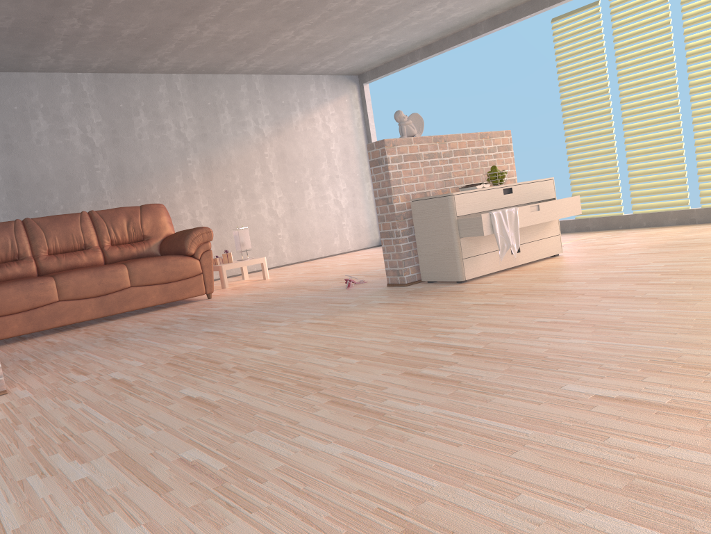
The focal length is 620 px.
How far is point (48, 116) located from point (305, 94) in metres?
3.25

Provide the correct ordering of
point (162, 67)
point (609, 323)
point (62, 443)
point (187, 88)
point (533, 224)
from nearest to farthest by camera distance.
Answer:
1. point (62, 443)
2. point (609, 323)
3. point (533, 224)
4. point (162, 67)
5. point (187, 88)

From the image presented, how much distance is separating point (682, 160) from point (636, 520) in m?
5.32

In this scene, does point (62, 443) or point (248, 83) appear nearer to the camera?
point (62, 443)

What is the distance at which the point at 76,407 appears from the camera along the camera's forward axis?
8.03 ft

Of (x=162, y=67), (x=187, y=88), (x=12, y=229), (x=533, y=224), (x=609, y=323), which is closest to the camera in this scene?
(x=609, y=323)

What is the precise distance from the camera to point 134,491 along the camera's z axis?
1541 mm

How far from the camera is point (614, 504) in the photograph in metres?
1.14

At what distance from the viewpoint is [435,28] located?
22.9ft

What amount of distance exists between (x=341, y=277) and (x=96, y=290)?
2080mm

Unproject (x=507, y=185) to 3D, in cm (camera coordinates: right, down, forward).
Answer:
(109, -59, 443)

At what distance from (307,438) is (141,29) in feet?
16.2

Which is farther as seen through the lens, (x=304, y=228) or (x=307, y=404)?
(x=304, y=228)

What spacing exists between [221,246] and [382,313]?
4.42 metres

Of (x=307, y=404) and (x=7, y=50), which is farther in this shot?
(x=7, y=50)

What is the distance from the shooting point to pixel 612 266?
12.8 feet

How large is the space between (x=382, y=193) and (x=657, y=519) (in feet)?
11.6

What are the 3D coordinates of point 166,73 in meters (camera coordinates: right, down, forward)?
(-2.19, -2.23, 7.12)

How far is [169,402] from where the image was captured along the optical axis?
232cm

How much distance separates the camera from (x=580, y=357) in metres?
2.08

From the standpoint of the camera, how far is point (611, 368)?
1922 millimetres

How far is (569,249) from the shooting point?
16.9 feet

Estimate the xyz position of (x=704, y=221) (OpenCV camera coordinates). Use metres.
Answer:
(3.12, -0.41, 5.50)
